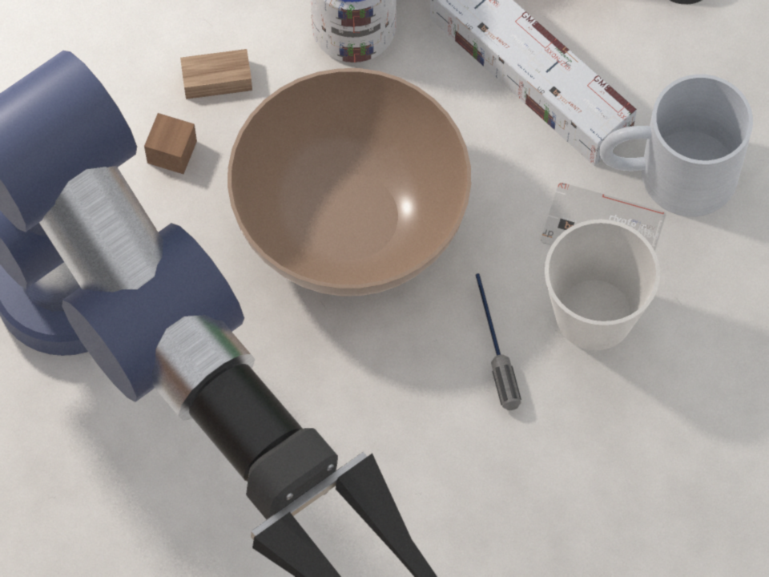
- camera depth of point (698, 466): 2.03 m
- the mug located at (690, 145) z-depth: 2.13 m
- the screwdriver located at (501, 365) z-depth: 2.05 m
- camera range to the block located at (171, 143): 2.10 m
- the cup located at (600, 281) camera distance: 2.09 m
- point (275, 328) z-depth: 2.08 m
